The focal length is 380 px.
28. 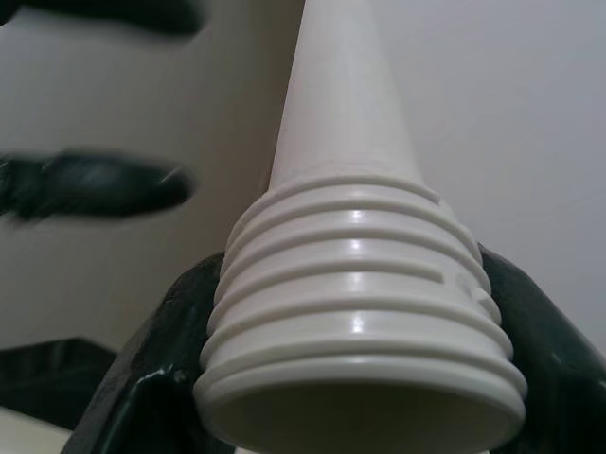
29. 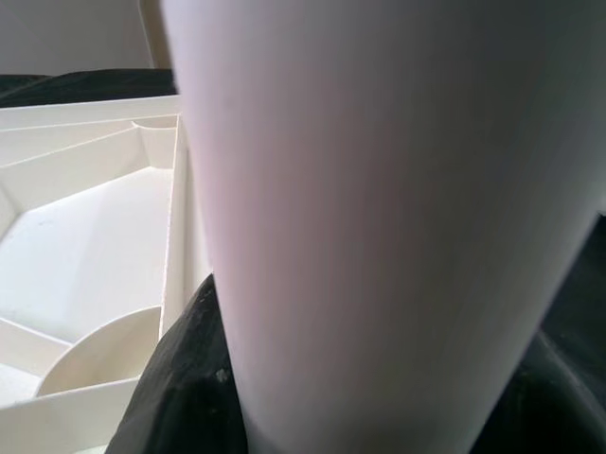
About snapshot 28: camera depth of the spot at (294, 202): 0.061 meters.
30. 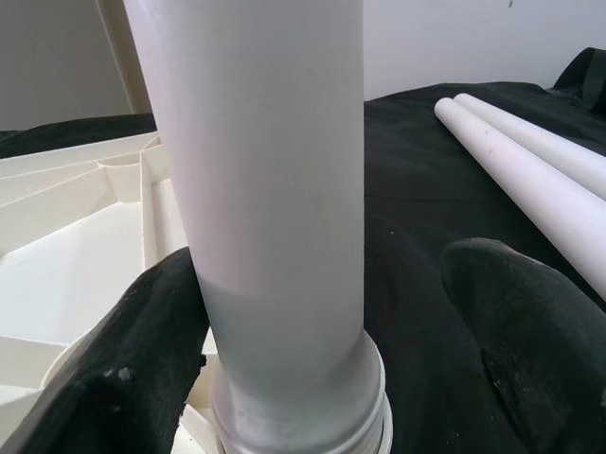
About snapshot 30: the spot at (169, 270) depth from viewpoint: 0.079 meters.
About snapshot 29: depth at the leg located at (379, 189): 0.048 meters.
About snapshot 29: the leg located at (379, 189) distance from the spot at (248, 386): 0.037 meters.
